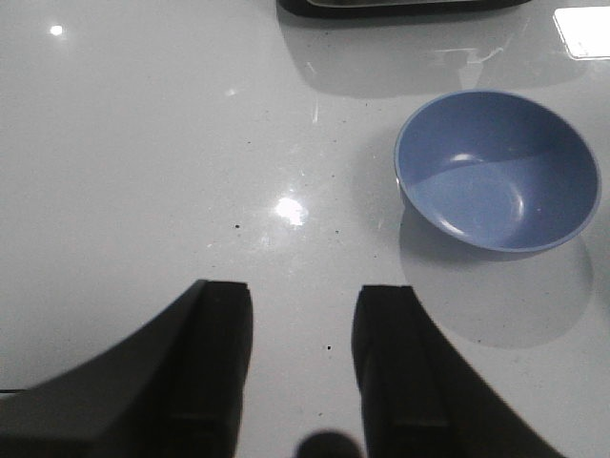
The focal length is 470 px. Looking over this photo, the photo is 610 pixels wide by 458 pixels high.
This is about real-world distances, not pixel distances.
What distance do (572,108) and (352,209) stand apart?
0.222 meters

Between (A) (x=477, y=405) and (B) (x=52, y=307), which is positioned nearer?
(A) (x=477, y=405)

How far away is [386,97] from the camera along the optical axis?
1.410 ft

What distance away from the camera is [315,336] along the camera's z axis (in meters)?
0.320

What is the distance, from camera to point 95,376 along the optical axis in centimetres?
7.4

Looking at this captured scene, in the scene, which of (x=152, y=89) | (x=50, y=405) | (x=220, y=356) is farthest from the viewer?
(x=152, y=89)

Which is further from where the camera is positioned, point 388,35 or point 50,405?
point 388,35

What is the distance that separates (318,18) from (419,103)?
149 millimetres

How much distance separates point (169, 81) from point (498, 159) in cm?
30.7

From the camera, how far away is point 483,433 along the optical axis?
7.0 cm

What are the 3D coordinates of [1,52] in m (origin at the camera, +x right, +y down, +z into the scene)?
(-0.312, -0.160, 0.482)

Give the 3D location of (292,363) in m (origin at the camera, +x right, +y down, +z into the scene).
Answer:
(-0.009, 0.103, 0.312)

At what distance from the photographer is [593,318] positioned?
0.319 metres

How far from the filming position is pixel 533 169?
1.187 feet

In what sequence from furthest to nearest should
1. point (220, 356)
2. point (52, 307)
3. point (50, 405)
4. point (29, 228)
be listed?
1. point (29, 228)
2. point (52, 307)
3. point (220, 356)
4. point (50, 405)

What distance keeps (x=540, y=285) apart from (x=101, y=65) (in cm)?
43.8

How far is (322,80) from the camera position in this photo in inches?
17.47

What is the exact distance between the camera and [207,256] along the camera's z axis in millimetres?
354

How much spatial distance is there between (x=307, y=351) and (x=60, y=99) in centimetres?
33.2

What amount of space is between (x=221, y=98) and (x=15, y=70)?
0.704 feet

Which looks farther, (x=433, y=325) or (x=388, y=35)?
(x=388, y=35)

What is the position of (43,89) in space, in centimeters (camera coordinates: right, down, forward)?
(-25.2, -11.4, 45.2)

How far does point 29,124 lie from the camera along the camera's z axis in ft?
1.409
